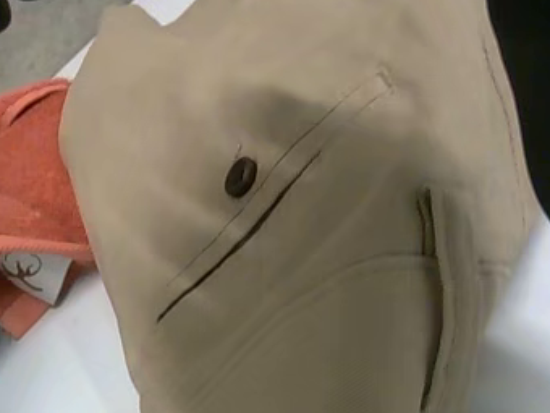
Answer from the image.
distance camera the spot at 50,125
Answer: 0.373 m.
distance camera the spot at 65,17
Answer: 0.636 m.
distance camera the spot at 96,352
Answer: 0.280 m.
distance camera the spot at 8,255
Answer: 0.301 m.
